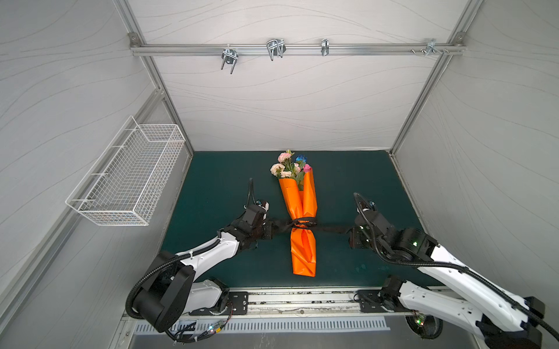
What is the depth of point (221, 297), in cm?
65.5
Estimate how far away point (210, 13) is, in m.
0.756
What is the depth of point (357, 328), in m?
0.714
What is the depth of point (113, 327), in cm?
70.6
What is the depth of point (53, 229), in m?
0.510
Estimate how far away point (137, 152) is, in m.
0.768
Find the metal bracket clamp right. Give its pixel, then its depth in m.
(431, 46), 0.783 m
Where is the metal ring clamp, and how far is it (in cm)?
(325, 50), 79.8 cm
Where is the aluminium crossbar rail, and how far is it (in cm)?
(137, 49), 78.7 cm
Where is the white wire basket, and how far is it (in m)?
(125, 185), 0.696 m
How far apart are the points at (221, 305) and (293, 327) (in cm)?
25.2
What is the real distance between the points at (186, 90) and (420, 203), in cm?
125.1
